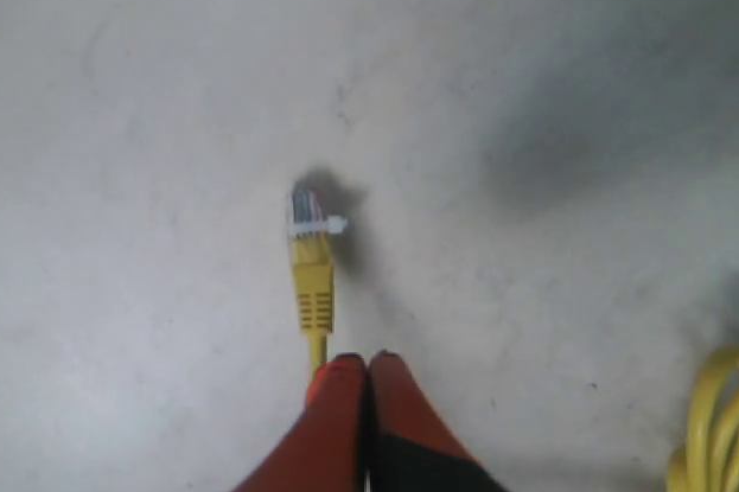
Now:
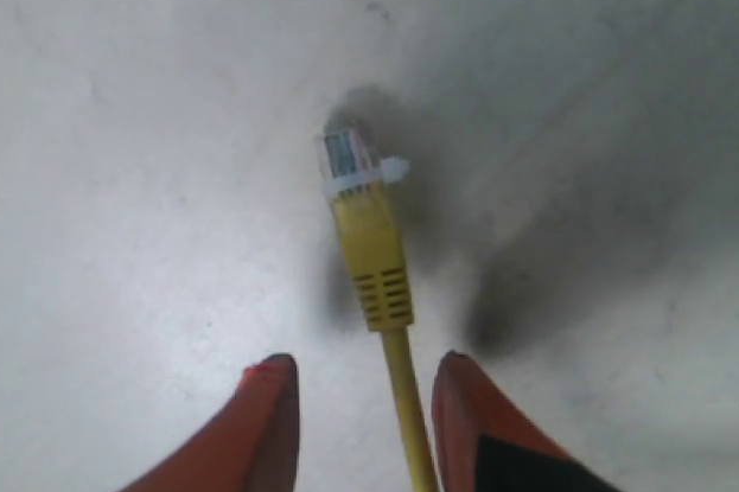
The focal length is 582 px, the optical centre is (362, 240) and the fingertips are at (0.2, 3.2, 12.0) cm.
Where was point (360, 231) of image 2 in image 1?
[306, 264]
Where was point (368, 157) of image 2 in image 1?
[320, 213]
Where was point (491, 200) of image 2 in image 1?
[398, 259]
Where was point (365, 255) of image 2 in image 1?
[307, 280]
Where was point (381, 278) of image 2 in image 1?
[315, 297]
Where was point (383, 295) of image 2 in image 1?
[315, 310]
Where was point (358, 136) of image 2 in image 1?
[315, 198]
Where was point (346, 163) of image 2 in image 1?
[305, 214]
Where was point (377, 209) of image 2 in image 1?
[321, 250]
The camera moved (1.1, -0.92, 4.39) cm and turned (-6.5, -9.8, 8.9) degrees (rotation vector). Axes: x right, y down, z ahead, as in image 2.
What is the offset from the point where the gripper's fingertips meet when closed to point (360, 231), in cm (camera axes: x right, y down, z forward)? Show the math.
Match in image 1: (306, 264)
Lens distortion: small
Corrected for the turn = (306, 264) rotated by (6.5, 9.8, -8.9) degrees = (405, 199)
Disparity in x = 405 − 360 = 45 px
Pixels from centre = 405 − 362 = 43 px
Depth = (focal length × move right − pixels from centre × move ahead) / disparity = (582 × 1.1 − 43 × 4.39) / 45 = (640.2 − 188.77) / 45 = 451.43 / 45 = 10.0 cm
Right of the camera = (x − centre x) × depth / focal length = (360 − 362) × 10.0 / 582 = 0.0 cm
Down from the camera = (y − centre y) × depth / focal length = (231 − 240) × 10.0 / 582 = -0.2 cm
Offset = (right, down, depth) − fingertips = (0.0, -0.2, 10.0) − (0.2, 3.2, 12.0) = (-0.2, -3.4, -2.0) cm
Between the fingers? no
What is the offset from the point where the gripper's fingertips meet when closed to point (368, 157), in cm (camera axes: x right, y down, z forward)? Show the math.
Match in image 1: (320, 213)
Lens distortion: small
Corrected for the turn = (320, 213) rotated by (6.5, 9.8, -8.9) degrees = (411, 145)
Disparity in x = 411 − 368 = 43 px
Pixels from centre = 411 − 362 = 49 px
Depth = (focal length × move right − pixels from centre × move ahead) / disparity = (582 × 1.1 − 49 × 4.39) / 43 = (640.2 − 215.11) / 43 = 425.09 / 43 = 9.9 cm
Right of the camera = (x − centre x) × depth / focal length = (368 − 362) × 9.9 / 582 = 0.1 cm
Down from the camera = (y − centre y) × depth / focal length = (157 − 240) × 9.9 / 582 = -1.4 cm
Offset = (right, down, depth) − fingertips = (0.1, -1.4, 9.9) − (0.2, 3.2, 12.0) = (-0.1, -4.6, -2.1) cm
Between the fingers? no
